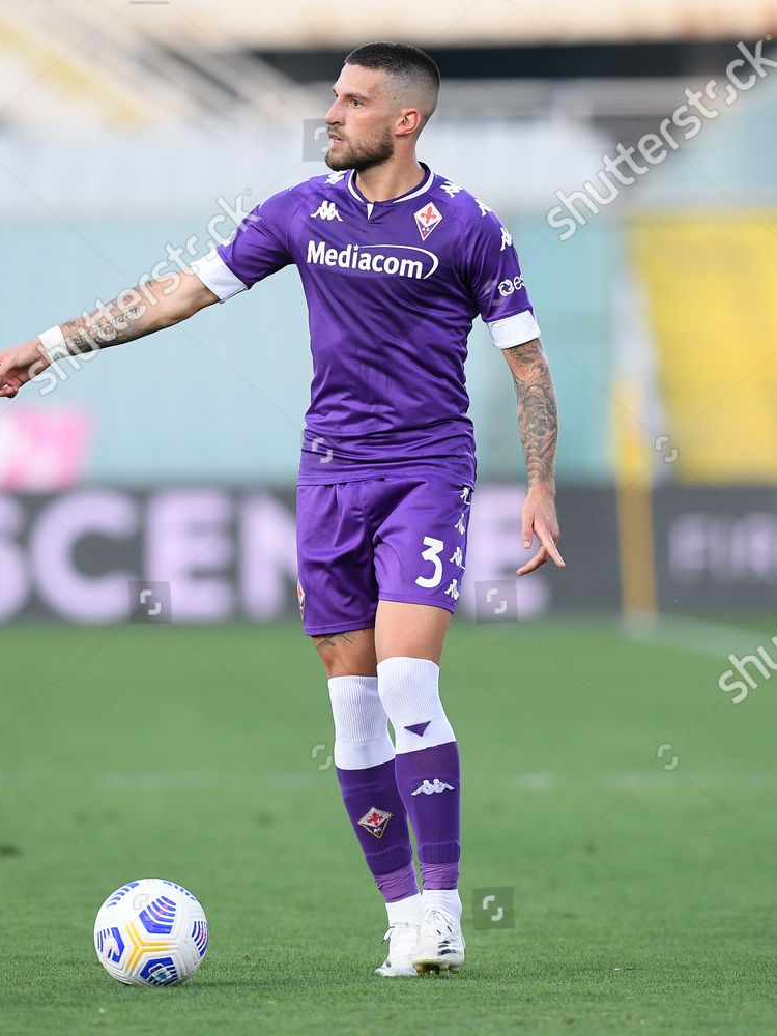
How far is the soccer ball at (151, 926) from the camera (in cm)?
996.1
